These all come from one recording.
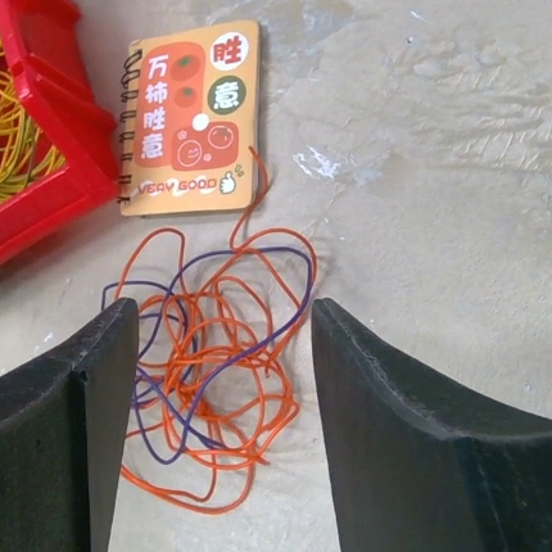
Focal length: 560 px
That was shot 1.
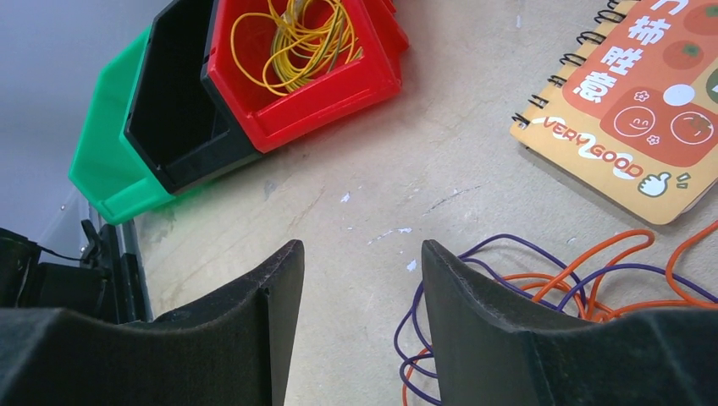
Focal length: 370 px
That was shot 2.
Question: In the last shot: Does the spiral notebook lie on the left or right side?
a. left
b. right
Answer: b

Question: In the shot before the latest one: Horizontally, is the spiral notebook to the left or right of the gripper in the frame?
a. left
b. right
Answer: a

